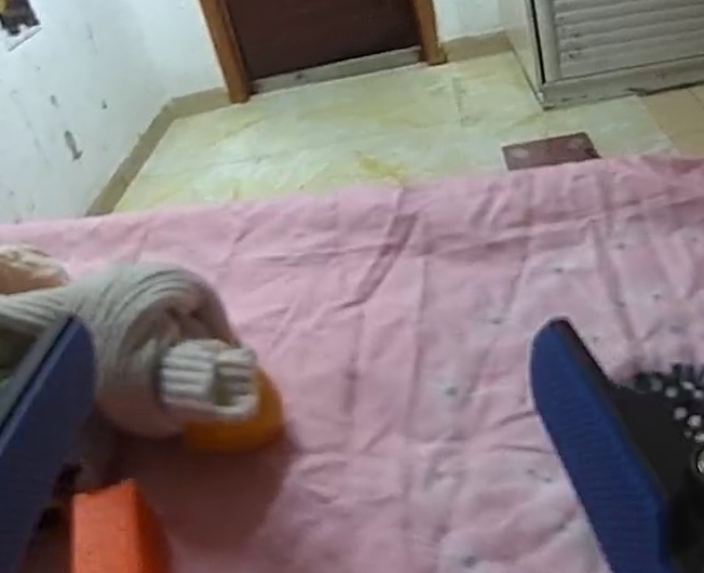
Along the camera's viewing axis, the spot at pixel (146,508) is 213 mm out.
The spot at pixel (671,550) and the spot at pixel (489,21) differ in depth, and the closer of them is the spot at pixel (671,550).
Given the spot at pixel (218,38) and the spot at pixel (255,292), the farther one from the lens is the spot at pixel (218,38).
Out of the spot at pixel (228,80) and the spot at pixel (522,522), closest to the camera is the spot at pixel (522,522).
